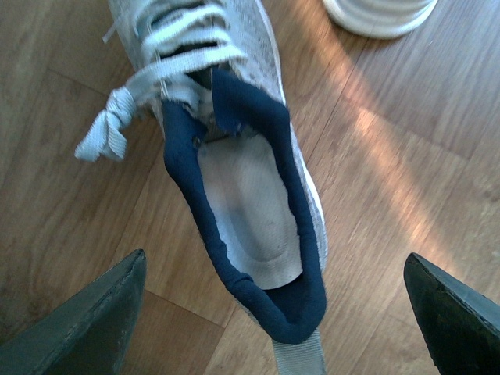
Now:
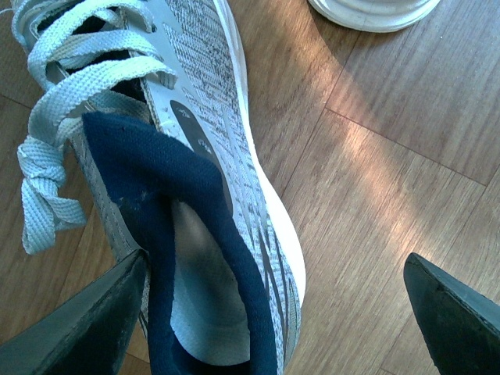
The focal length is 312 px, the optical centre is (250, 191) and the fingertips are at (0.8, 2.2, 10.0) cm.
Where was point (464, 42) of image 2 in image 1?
[448, 47]
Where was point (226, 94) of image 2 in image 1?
[272, 77]
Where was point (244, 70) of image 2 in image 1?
[279, 64]
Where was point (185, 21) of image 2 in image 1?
[246, 23]
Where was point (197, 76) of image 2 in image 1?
[256, 61]
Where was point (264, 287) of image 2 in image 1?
[308, 205]
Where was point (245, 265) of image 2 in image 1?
[297, 183]
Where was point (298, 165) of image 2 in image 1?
[319, 141]
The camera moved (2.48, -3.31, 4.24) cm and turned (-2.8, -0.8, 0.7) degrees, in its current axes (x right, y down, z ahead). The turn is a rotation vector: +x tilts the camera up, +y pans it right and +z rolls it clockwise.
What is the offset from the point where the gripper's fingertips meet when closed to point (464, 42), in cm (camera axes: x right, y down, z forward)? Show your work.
Same point in image 1: (448, 47)
Lens distortion: small
Corrected for the turn = (448, 47) rotated by (2.8, 0.8, -0.7) degrees = (457, 24)
Shift in y = 24 - 42 = -18 px
Pixels from centre = 24 - 191 = -167 px
Depth = (focal length × move down - pixels from centre × move ahead) / shift = (312 × (-3.31) - (-167) × 4.24) / (-18) = (-1032.72 - (-708.08)) / (-18) = -324.64 / (-18) = 18.0 cm
Right of the camera = (x - centre x) × depth / focal length = (464 - 250) × 18.0 / 312 = 12.3 cm
Down from the camera = (y - centre y) × depth / focal length = (42 - 191) × 18.0 / 312 = -8.6 cm
Offset = (right, down, depth) - fingertips = (12.3, -8.6, 18.0) - (0.8, 2.2, 10.0) = (11.5, -10.8, 8.0) cm
Would closing now pinch that exact spot? no
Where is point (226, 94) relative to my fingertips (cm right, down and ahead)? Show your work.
Same point in image 1: (272, 77)
Lens distortion: small
Corrected for the turn = (272, 77) rotated by (2.8, 0.8, -0.7) degrees = (275, 59)
Shift in x = 275 - 226 = 49 px
Pixels from centre = 275 - 250 = 25 px
Depth = (focal length × move right - pixels from centre × move ahead) / shift = (312 × 2.48 - 25 × 4.24) / 49 = (773.76 - 106) / 49 = 667.76 / 49 = 13.6 cm
Right of the camera = (x - centre x) × depth / focal length = (226 - 250) × 13.6 / 312 = -1.0 cm
Down from the camera = (y - centre y) × depth / focal length = (94 - 191) × 13.6 / 312 = -4.2 cm
Offset = (right, down, depth) - fingertips = (-1.0, -4.2, 13.6) - (0.8, 2.2, 10.0) = (-1.8, -6.4, 3.6) cm
Would closing now pinch that exact spot? no
